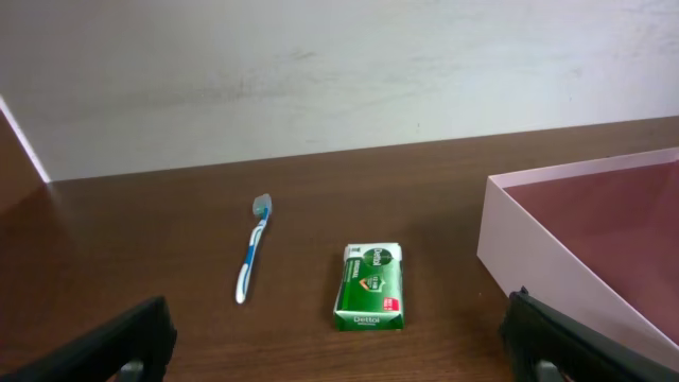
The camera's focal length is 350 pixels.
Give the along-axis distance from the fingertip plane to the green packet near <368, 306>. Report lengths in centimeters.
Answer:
13.9cm
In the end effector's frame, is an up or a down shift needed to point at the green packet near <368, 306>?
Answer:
down
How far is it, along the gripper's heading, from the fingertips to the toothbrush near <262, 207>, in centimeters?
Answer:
33.5cm
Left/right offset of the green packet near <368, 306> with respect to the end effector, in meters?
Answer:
0.023m to the right
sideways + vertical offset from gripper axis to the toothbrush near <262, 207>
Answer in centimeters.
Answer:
10.5cm to the left, 15.0cm down
